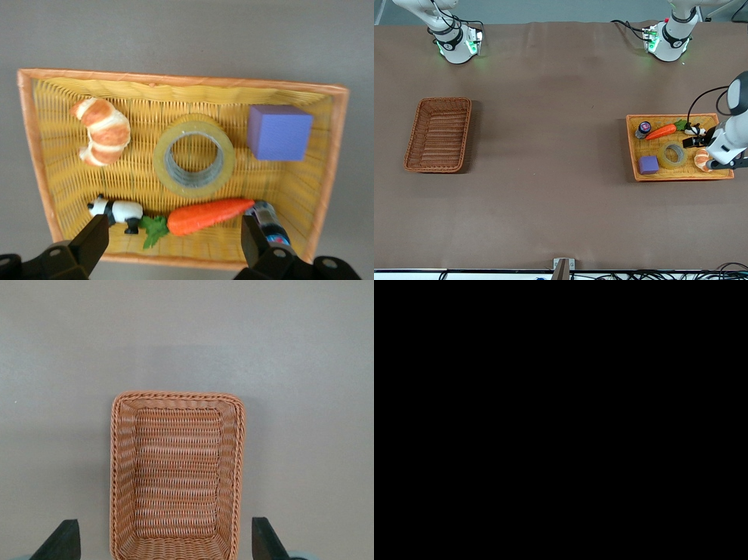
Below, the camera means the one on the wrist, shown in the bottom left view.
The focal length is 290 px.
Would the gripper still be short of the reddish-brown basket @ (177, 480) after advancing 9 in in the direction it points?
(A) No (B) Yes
(B)
